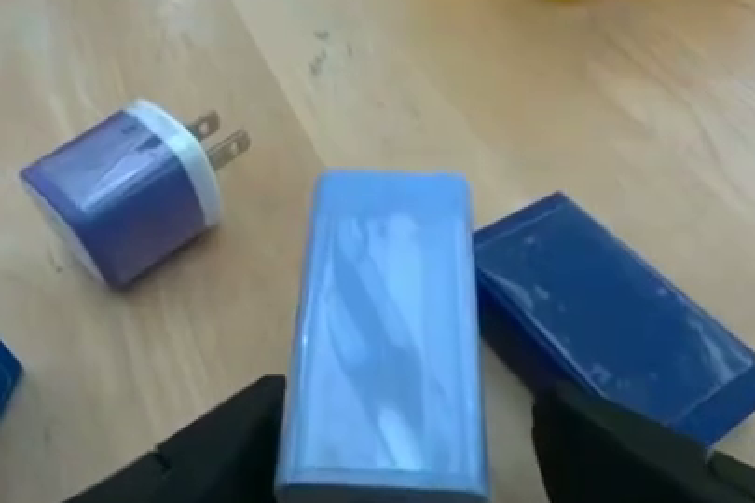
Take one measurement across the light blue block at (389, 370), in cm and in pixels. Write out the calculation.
Physical size: about 2.5 cm
Edge pixels: (294, 362), (480, 378)
Size in the image = sqrt((480 - 294)^2 + (378 - 362)^2) = 187 px
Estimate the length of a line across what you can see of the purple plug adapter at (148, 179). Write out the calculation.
Physical size: about 3.4 cm
Edge pixels: (106, 118), (192, 242)
Size in the image = sqrt((192 - 106)^2 + (242 - 118)^2) = 151 px
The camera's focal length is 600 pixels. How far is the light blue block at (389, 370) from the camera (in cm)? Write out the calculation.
Distance from the camera = focal length * physical size / size in the image = 600 * 2.5 / 187 = 8.0 cm
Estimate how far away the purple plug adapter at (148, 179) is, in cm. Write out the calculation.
Distance from the camera = focal length * physical size / size in the image = 600 * 3.4 / 151 = 13.5 cm
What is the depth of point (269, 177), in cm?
17.1
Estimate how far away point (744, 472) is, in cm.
6.7
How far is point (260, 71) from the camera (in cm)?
20.3
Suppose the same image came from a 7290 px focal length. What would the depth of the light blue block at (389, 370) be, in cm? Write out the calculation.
Distance from the camera = focal length * physical size / size in the image = 7290 * 2.5 / 187 = 97.5 cm
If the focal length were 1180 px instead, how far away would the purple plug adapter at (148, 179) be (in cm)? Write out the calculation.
Distance from the camera = focal length * physical size / size in the image = 1180 * 3.4 / 151 = 26.6 cm
